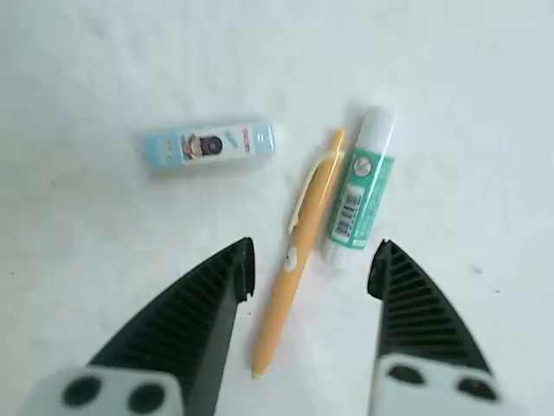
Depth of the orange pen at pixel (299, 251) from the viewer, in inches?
I'd estimate 8.4 in.
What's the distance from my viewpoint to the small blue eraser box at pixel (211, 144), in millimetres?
Maybe 203 mm.
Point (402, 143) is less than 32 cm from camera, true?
yes
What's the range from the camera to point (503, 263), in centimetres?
I'd say 21.6 cm.
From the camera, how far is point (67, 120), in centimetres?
It's 20.3 cm away.
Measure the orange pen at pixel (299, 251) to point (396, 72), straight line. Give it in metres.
Straight line: 0.107 m.
